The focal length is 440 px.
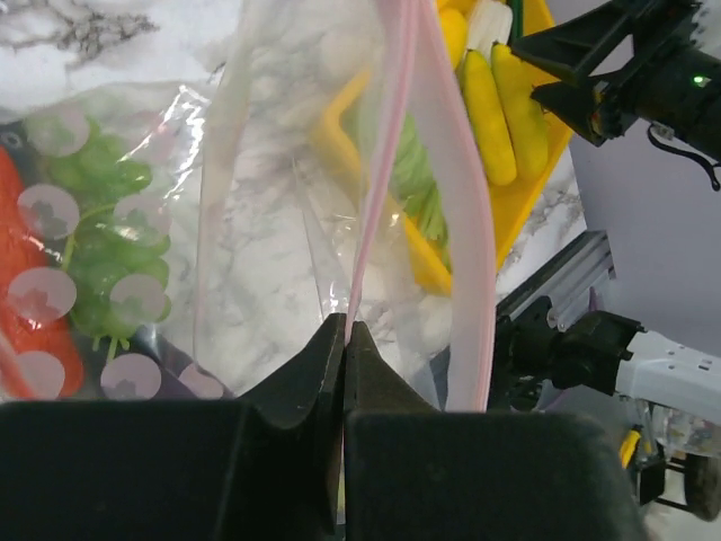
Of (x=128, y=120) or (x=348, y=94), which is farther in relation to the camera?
(x=348, y=94)

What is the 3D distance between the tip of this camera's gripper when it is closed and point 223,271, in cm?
23.1

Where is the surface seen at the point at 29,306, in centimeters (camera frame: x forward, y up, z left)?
(32.6, -2.2, 24.9)

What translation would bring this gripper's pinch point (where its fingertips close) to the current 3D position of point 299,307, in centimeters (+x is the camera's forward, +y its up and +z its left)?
(24.7, -0.9, 5.1)

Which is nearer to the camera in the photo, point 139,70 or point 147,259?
point 139,70

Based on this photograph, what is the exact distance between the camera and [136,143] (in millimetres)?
314

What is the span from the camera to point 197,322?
341 millimetres

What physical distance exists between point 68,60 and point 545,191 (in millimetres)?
587

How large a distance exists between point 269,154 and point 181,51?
3.92 inches

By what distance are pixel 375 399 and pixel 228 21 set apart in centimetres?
37.3

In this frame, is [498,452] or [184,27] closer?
[498,452]

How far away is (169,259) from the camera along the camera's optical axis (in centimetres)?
32.8

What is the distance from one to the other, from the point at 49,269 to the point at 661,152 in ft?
2.482

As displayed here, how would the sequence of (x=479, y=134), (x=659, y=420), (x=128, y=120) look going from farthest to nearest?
(x=659, y=420) → (x=479, y=134) → (x=128, y=120)

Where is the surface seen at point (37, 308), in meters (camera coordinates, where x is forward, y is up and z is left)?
(0.328, -0.024, 0.245)

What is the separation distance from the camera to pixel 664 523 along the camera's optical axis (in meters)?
2.128

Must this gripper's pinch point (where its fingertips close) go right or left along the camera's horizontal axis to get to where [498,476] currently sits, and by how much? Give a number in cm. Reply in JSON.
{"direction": "right", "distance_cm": 1.6}

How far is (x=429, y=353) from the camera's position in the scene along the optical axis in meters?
0.499

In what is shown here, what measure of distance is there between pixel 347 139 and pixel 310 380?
0.292 metres

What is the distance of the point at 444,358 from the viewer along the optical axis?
51.4cm

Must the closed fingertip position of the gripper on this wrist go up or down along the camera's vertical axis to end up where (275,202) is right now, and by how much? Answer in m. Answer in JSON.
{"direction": "up", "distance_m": 0.082}

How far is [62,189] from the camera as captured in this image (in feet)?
1.129

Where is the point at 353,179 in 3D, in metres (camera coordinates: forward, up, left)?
(0.394, 0.086, 0.009)

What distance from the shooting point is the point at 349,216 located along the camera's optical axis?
0.428 metres

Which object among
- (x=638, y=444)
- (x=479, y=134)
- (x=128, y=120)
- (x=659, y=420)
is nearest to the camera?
(x=128, y=120)

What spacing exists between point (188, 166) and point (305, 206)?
0.347ft

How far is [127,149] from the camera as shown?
31.0cm
